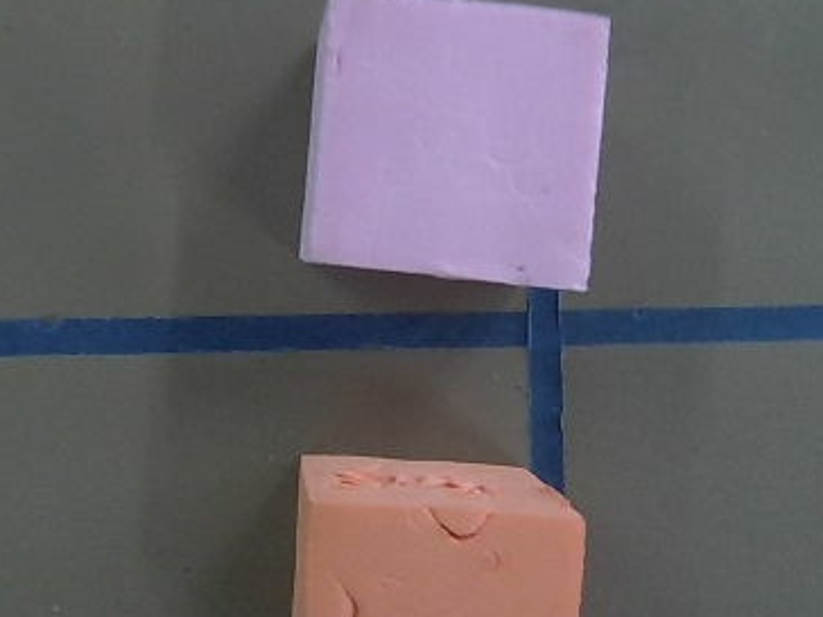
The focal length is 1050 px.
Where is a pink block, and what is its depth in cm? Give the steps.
Location: (457, 107)
Opposite edges: (313, 122), (599, 151)
Apparent size = √((599 − 313)² + (151 − 122)²) = 287 px
True size ≈ 6.0 cm
Depth = focal length × true size / apparent size = 1050 × 6.0 / 287 = 22.0 cm
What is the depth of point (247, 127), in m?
0.27
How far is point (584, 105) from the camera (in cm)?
21.9
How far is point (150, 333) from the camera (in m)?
0.27
